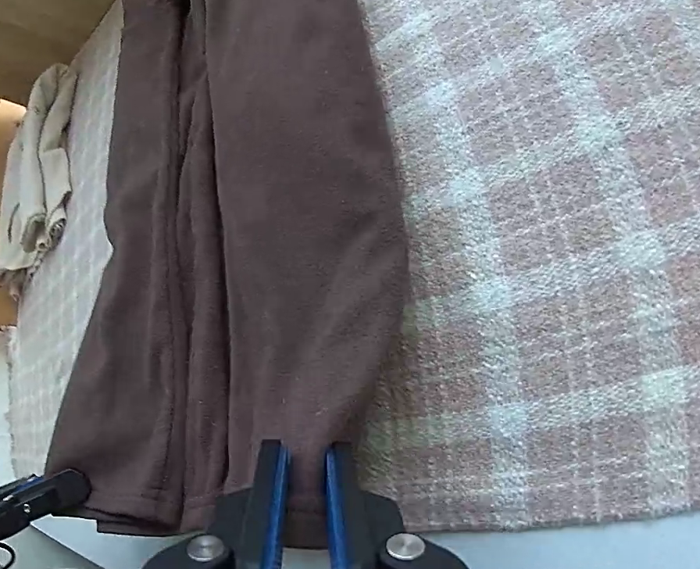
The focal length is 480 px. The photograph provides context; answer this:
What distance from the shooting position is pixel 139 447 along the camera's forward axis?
21.3 cm

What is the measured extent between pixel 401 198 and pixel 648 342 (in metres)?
0.10

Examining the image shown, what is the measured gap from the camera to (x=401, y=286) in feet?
0.51

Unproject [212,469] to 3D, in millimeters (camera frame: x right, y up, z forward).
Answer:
(-60, -81, 194)

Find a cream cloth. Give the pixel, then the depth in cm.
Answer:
(42, 176), 46.8 cm

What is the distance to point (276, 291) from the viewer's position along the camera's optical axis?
0.17 metres

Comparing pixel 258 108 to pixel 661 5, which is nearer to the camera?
pixel 661 5

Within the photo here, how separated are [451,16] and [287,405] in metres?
0.16

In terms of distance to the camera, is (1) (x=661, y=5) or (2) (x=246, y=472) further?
(2) (x=246, y=472)

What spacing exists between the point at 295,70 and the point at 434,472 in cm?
16.2

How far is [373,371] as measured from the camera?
0.14m

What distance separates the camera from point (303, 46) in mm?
186

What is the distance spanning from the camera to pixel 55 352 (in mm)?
430

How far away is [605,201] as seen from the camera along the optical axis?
0.13 m

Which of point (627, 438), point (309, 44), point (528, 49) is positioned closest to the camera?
point (627, 438)

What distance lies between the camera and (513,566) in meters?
0.13

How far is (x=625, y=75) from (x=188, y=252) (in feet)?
0.68

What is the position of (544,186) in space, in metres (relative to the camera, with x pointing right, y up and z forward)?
(0.062, 0.031, 0.141)
